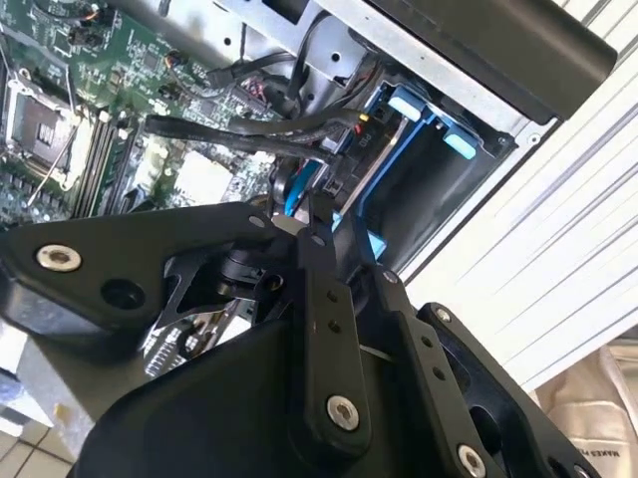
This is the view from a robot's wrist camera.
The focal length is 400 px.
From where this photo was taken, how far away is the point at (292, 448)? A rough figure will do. About 6 cm from the camera.
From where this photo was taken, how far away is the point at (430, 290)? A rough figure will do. About 42 cm from the camera.
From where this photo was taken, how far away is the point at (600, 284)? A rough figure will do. About 39 cm from the camera.
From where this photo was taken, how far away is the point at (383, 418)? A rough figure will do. About 7 cm from the camera.
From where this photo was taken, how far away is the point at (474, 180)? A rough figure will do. About 21 cm from the camera.
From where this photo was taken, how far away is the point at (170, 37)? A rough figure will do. About 33 cm from the camera.
